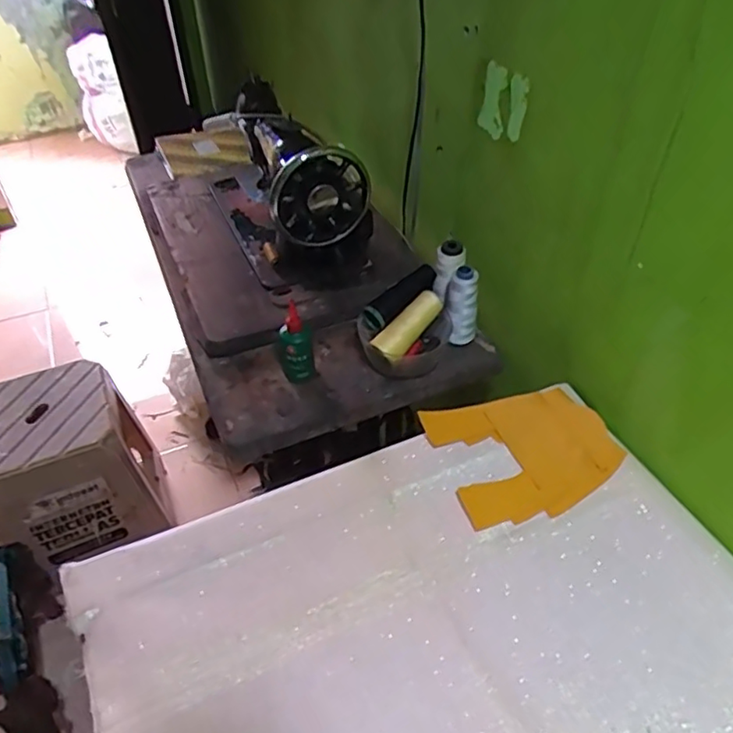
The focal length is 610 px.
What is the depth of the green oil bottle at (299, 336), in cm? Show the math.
Opposite edges: (290, 299), (301, 382)
Actual size ≈ 10.7 cm
Size in pixels = √((301 - 290)² + (382 - 299)²) = 84 px
Depth = focal length · actual size / size in pixels = 610 · 10.7 / 84 = 77.7 cm
